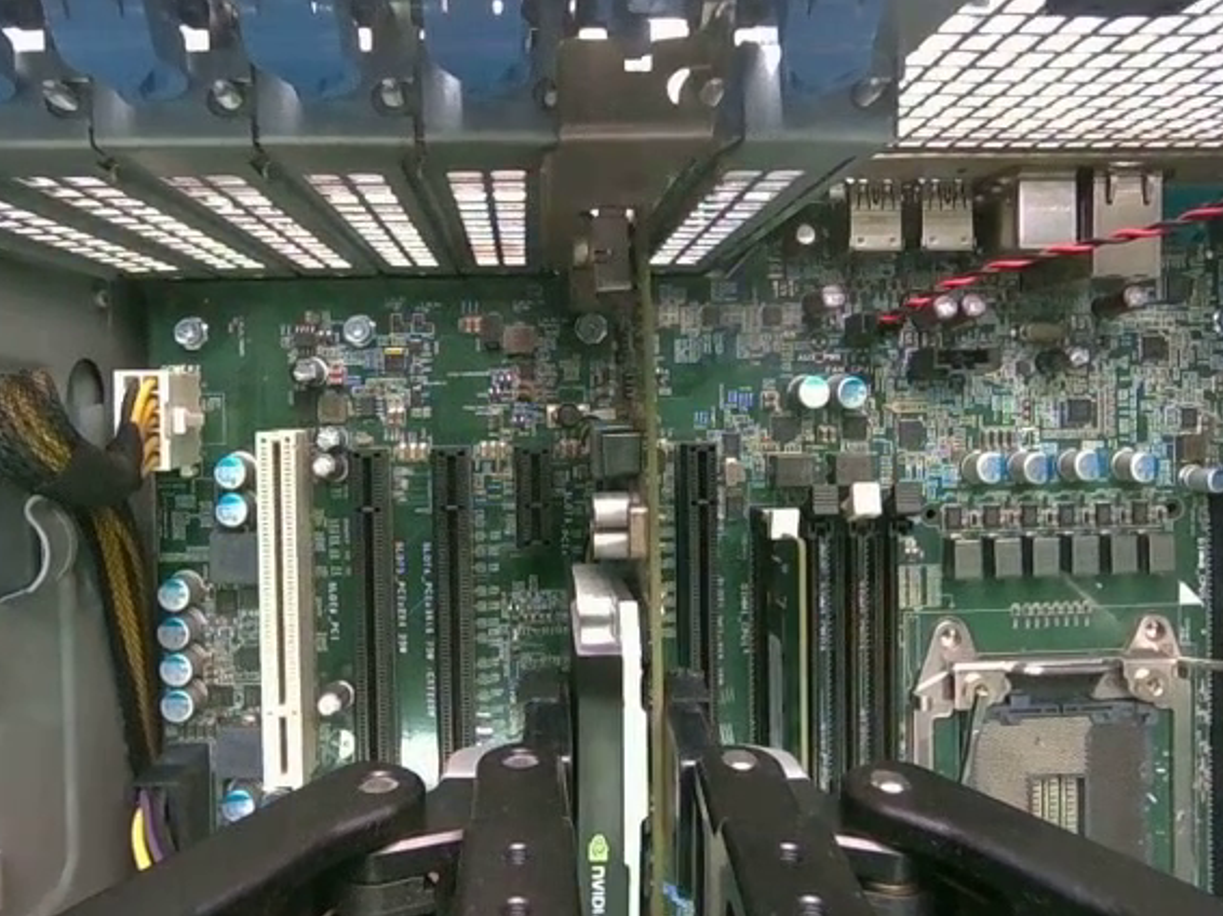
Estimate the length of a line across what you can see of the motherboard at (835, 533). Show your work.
Physical size ≈ 27.4 cm
Opposite edges: (159, 490), (1209, 558)
Apparent size = √((1209 - 159)² + (558 - 490)²) = 1052 px
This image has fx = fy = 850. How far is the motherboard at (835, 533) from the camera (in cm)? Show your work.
Depth = focal length · physical size / apparent size = 850 · 27.4 / 1052 = 22.1 cm
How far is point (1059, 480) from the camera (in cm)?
22.2
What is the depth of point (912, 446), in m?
0.220
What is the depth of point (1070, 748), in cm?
22.1
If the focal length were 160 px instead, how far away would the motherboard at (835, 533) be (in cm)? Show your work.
Depth = focal length · physical size / apparent size = 160 · 27.4 / 1052 = 4.2 cm
